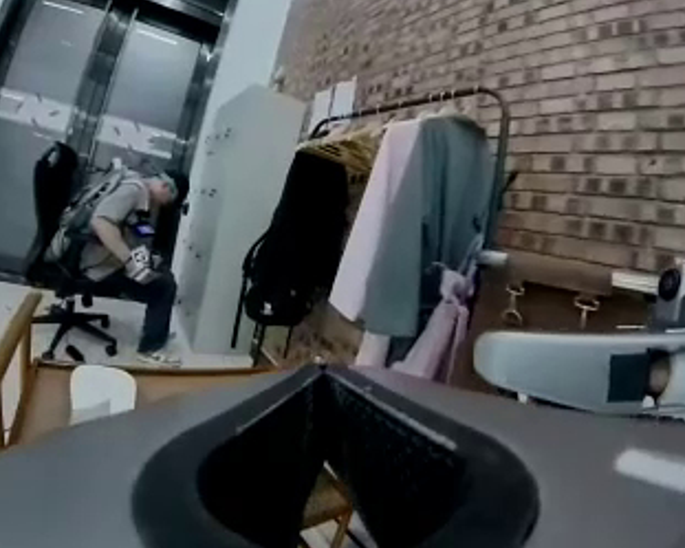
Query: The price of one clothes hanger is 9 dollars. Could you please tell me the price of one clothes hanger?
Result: One clothes hanger costs 9 dollars.
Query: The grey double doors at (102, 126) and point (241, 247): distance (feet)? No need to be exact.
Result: ~6 ft
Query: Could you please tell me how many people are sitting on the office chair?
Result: One person
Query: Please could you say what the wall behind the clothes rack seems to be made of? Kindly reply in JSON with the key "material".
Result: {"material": "brick"}
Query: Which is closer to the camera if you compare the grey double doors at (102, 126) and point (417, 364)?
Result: Point (417, 364)
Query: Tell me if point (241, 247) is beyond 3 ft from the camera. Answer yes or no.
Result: Yes
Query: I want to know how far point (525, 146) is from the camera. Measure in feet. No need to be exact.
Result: ~3 ft
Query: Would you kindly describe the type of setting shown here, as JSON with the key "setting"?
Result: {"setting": "indoor room"}
